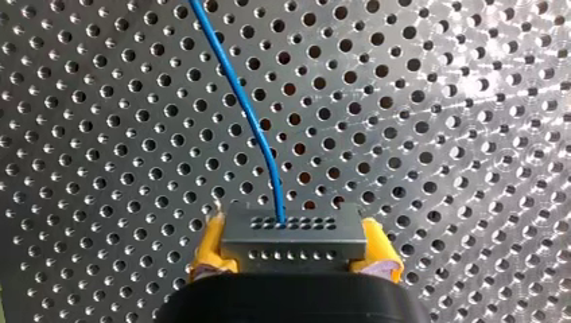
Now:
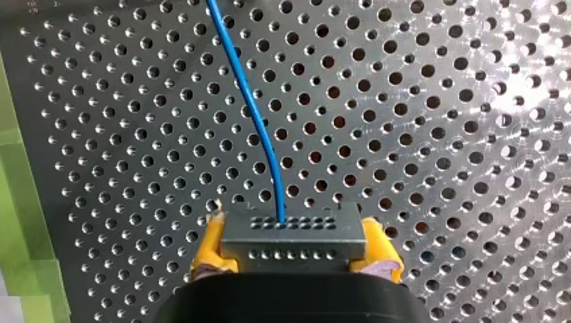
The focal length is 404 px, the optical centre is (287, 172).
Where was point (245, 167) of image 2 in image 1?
[226, 158]
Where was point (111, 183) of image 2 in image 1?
[80, 173]
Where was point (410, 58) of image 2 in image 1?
[396, 51]
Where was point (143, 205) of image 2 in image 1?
[115, 196]
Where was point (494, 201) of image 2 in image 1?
[473, 195]
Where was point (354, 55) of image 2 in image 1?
[341, 46]
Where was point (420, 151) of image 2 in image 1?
[404, 145]
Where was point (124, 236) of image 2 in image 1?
[94, 229]
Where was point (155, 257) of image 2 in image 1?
[128, 251]
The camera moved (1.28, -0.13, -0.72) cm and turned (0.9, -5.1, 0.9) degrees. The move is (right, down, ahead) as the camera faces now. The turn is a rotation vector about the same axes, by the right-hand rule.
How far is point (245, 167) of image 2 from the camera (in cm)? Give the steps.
Match in image 1: (226, 158)
Lens distortion: small
Without the rotation = (226, 158) rotated by (-0.9, 5.1, -0.9) degrees = (262, 165)
Parallax in x = 262 - 245 = 17 px
Pixels from centre = 262 - 287 = -25 px
Depth = (focal length * move right - pixels from centre * move ahead) / parallax = (404 * 1.28 - (-25) * (-0.72)) / 17 = (517.12 - 18) / 17 = 499.12 / 17 = 29.4 cm
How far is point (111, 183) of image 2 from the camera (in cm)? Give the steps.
Match in image 1: (80, 173)
Lens distortion: small
Without the rotation = (80, 173) rotated by (-0.9, 5.1, -0.9) degrees = (124, 182)
Parallax in x = 124 - 111 = 13 px
Pixels from centre = 124 - 287 = -163 px
Depth = (focal length * move right - pixels from centre * move ahead) / parallax = (404 * 1.28 - (-163) * (-0.72)) / 13 = (517.12 - 117.36) / 13 = 399.76 / 13 = 30.8 cm
